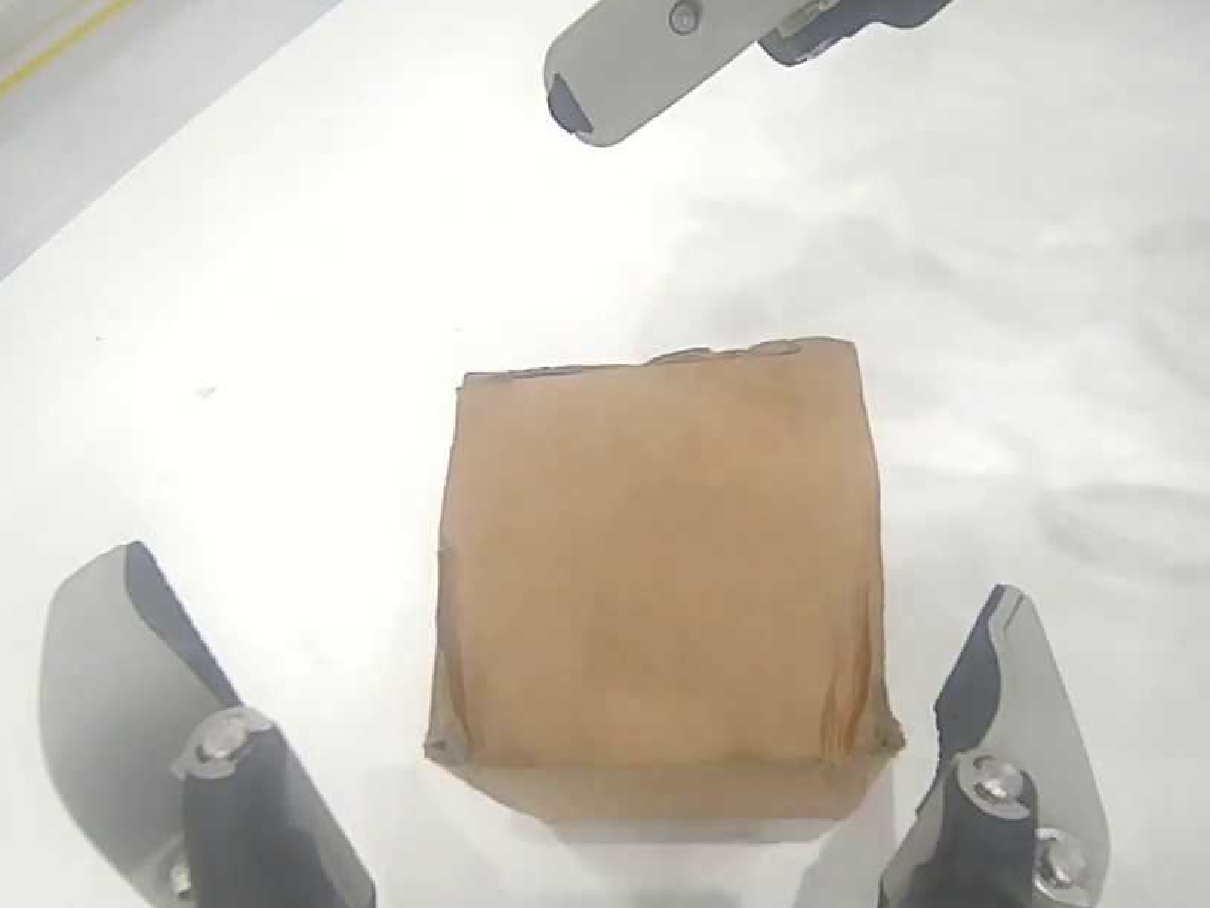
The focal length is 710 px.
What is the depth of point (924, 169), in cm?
27.5
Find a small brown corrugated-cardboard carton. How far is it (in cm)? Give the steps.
Location: (662, 554)
Edges: (437, 614), (882, 573)
Size in pixels = sqrt((882 - 437)^2 + (614 - 573)^2) = 447 px
Physical size: about 7.5 cm
Depth = focal length * physical size / size in pixels = 710 * 7.5 / 447 = 11.9 cm
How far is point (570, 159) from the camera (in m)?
0.32
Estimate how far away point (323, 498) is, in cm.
25.2
